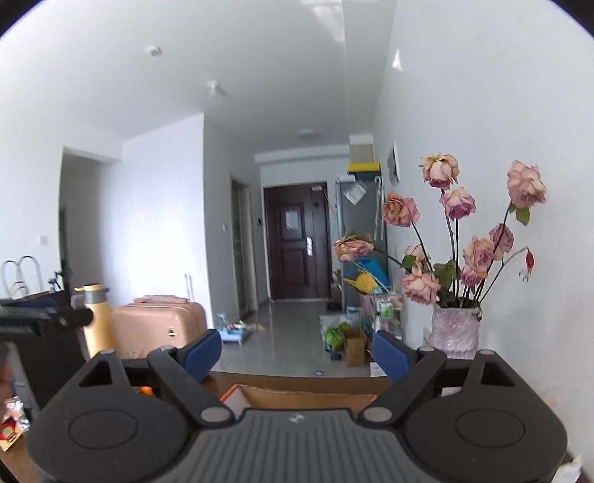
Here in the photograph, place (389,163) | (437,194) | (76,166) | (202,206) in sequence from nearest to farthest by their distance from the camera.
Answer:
(437,194) → (389,163) → (202,206) → (76,166)

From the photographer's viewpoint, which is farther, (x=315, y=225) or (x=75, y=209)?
(x=315, y=225)

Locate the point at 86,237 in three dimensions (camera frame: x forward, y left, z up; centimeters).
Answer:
(321.4, 315.9, 45.7)

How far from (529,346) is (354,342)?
190.7 cm

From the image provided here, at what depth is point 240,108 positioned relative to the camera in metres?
2.73

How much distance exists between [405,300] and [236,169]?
2983 mm

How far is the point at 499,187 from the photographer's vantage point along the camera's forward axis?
609 mm

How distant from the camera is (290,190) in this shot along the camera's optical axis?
4.87 metres

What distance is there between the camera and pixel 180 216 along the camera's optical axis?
2897mm

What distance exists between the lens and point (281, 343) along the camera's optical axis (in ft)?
9.92

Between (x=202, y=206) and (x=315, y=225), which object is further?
(x=315, y=225)

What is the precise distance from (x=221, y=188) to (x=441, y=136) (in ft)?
9.35

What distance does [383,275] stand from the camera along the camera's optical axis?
102.77 inches

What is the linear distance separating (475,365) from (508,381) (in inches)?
0.53

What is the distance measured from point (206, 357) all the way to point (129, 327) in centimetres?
75.8

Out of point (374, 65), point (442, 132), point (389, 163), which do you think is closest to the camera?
point (442, 132)

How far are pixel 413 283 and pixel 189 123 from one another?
3.27 meters

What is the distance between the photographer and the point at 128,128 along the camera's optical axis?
2.65 metres

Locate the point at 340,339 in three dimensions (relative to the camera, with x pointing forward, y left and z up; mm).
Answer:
(2628, -411, -695)

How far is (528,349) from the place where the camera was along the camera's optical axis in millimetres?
481

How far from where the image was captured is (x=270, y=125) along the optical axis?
10.818 feet

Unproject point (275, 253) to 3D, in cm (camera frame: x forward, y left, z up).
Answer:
(503.8, 41.8, 27.4)

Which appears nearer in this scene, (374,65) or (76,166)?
(374,65)
